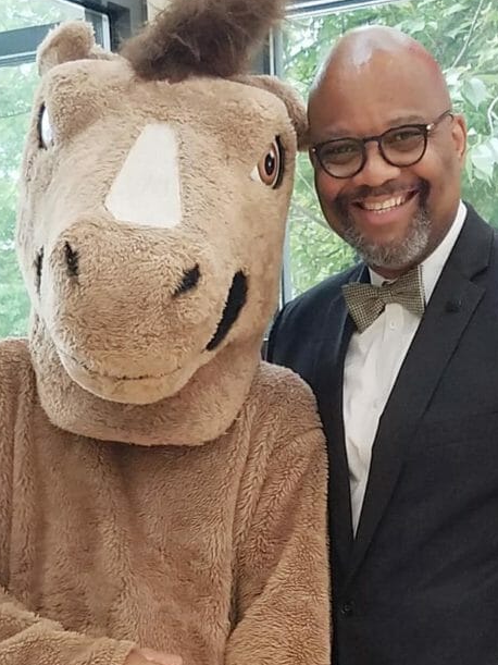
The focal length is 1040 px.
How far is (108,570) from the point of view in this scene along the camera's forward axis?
1300 millimetres

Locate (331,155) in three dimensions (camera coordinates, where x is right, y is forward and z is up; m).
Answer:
(0.12, 1.52, 0.26)

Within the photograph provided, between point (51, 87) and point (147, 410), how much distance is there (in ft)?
1.39

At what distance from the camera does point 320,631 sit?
1.31 metres

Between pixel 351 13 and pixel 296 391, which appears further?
pixel 351 13

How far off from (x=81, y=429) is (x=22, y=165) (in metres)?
0.37

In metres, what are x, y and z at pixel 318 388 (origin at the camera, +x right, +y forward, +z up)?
(0.10, 1.56, -0.08)

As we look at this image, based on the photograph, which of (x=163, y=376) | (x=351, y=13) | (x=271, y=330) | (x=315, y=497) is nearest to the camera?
(x=163, y=376)

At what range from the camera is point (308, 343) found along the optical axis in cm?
167

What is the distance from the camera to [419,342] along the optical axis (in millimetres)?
1441

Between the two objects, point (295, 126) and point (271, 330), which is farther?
point (271, 330)

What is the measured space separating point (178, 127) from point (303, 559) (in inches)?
22.2

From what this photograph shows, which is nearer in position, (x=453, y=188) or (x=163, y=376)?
(x=163, y=376)

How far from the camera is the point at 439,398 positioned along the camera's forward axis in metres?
1.41

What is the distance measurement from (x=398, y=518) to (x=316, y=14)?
2293 mm

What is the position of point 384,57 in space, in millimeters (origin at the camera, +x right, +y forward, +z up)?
(197, 1509, 400)

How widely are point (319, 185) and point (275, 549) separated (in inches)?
22.1

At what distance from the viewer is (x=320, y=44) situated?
10.5 feet

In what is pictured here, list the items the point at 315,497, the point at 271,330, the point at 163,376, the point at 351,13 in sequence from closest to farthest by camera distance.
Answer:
the point at 163,376 → the point at 315,497 → the point at 271,330 → the point at 351,13

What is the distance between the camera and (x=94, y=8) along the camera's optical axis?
9.96 feet

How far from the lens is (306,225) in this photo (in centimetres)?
255

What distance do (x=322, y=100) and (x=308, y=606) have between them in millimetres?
721

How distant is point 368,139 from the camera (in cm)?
149
